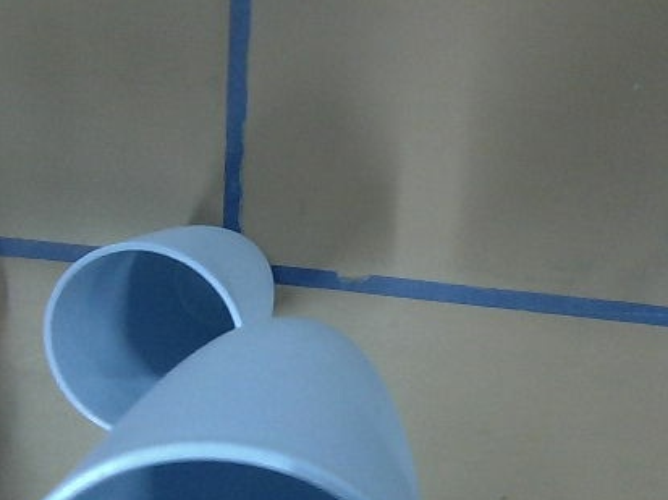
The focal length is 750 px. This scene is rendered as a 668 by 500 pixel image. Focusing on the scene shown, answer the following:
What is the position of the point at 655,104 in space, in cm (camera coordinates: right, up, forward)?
(14.4, 6.5, 33.5)

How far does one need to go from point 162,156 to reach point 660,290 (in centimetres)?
24.9

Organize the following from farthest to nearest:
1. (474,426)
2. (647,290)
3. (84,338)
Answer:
(474,426)
(647,290)
(84,338)

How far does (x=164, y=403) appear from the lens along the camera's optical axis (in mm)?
151

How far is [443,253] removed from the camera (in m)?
0.364

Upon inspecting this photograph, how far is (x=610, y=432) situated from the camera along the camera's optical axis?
0.369 meters

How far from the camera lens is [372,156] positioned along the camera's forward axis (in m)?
0.359

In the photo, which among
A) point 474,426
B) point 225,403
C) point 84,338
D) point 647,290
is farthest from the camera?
point 474,426

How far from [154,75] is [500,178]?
0.171 meters

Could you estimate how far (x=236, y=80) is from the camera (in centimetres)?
36.2

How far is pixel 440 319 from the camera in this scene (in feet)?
1.215

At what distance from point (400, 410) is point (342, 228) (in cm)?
9.9

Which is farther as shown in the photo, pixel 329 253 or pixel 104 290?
pixel 329 253

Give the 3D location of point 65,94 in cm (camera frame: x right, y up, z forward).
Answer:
(-13.0, 7.5, 37.6)

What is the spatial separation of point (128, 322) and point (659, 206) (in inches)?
9.72

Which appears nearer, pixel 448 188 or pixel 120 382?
pixel 120 382

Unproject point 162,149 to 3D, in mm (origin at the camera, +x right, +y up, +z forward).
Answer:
(-83, 49, 374)

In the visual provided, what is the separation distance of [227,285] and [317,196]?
0.337 ft

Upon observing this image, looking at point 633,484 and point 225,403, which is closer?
point 225,403

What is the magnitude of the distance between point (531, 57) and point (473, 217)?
76 millimetres

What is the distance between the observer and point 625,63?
0.334m

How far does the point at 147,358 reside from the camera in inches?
13.31

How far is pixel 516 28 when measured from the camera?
1.109 ft
